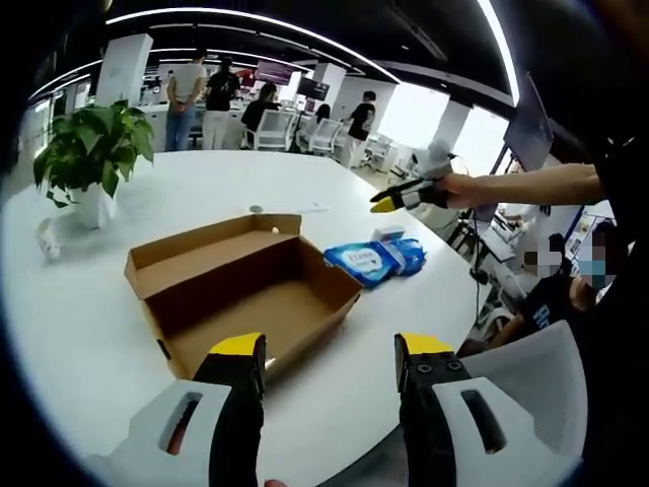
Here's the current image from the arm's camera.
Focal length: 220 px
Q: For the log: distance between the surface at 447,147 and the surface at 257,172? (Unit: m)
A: That's roughly 0.689 m.
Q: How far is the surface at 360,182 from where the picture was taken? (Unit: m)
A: Around 1.091 m.
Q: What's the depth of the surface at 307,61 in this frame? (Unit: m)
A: 5.047 m.
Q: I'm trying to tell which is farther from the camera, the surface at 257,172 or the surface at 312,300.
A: That's the surface at 257,172.
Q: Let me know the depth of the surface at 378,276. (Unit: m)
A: Close to 0.467 m.
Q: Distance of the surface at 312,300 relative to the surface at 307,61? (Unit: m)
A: Close to 7.560 m.
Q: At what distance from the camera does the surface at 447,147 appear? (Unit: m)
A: I'd say 0.329 m.
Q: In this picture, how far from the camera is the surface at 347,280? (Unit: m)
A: The camera is 0.350 m from the surface at 347,280.
